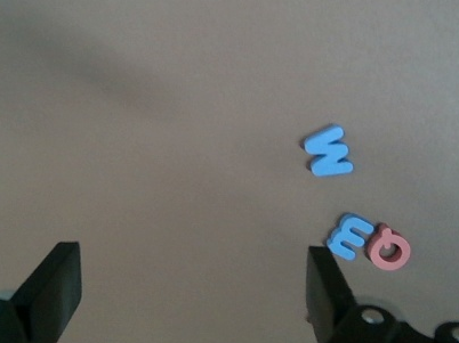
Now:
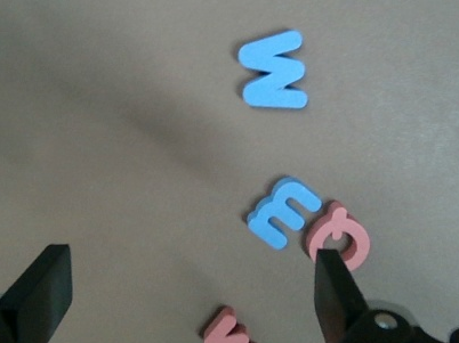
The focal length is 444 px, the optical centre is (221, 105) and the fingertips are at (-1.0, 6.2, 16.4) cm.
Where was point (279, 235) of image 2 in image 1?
[349, 251]
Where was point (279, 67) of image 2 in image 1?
[332, 150]
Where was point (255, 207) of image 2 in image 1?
[330, 236]
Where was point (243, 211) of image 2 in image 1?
[323, 239]
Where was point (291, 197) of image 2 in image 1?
[353, 226]
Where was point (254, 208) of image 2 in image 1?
[330, 236]
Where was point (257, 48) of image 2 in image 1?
[316, 141]
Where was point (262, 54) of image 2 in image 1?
[319, 144]
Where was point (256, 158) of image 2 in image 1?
[326, 205]
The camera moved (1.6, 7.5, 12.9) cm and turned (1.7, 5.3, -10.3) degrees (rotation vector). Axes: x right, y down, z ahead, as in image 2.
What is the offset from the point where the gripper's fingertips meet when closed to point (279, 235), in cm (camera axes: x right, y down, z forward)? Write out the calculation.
Match in image 1: (349, 251)
Lens distortion: small
Corrected for the turn = (349, 251) rotated by (-1.7, -5.3, 10.3) degrees = (278, 280)
Shift in y = 280 - 235 = 45 px
Pixels from centre = 280 - 105 = 175 px
Depth = (focal length · move down - pixels from centre · move ahead) / shift = (444 · 7.5 - 175 · 12.9) / 45 = (3330 - 2257.5) / 45 = 1072.5 / 45 = 23.8 cm
Right of the camera = (x - centre x) · depth / focal length = (279 - 221) · 23.8 / 444 = 3.1 cm
Down from the camera = (y - centre y) · depth / focal length = (235 - 105) · 23.8 / 444 = 7.0 cm
From the fingertips = (right, down, depth) - fingertips = (3.1, 7.0, 23.8) - (-1.0, 6.2, 16.4) = (4.1, 0.8, 7.4) cm
Between the fingers? no
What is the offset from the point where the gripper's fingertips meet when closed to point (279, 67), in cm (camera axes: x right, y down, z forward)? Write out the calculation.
Match in image 1: (332, 150)
Lens distortion: small
Corrected for the turn = (332, 150) rotated by (-1.7, -5.3, 10.3) degrees = (279, 178)
Shift in y = 178 - 67 = 111 px
Pixels from centre = 178 - 105 = 73 px
Depth = (focal length · move down - pixels from centre · move ahead) / shift = (444 · 7.5 - 73 · 12.9) / 111 = (3330 - 941.7) / 111 = 2388.3 / 111 = 21.5 cm
Right of the camera = (x - centre x) · depth / focal length = (279 - 221) · 21.5 / 444 = 2.8 cm
Down from the camera = (y - centre y) · depth / focal length = (67 - 105) · 21.5 / 444 = -1.8 cm
From the fingertips = (right, down, depth) - fingertips = (2.8, -1.8, 21.5) - (-1.0, 6.2, 16.4) = (3.8, -8.0, 5.1) cm
Between the fingers? no
